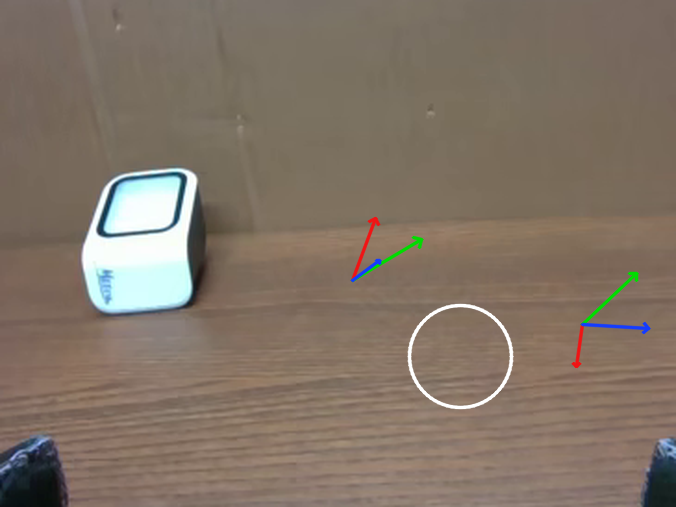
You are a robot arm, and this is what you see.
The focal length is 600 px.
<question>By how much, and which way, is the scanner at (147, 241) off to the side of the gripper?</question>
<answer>Left: 17.1 cm</answer>
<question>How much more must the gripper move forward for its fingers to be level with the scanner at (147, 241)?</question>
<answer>38.4 cm</answer>
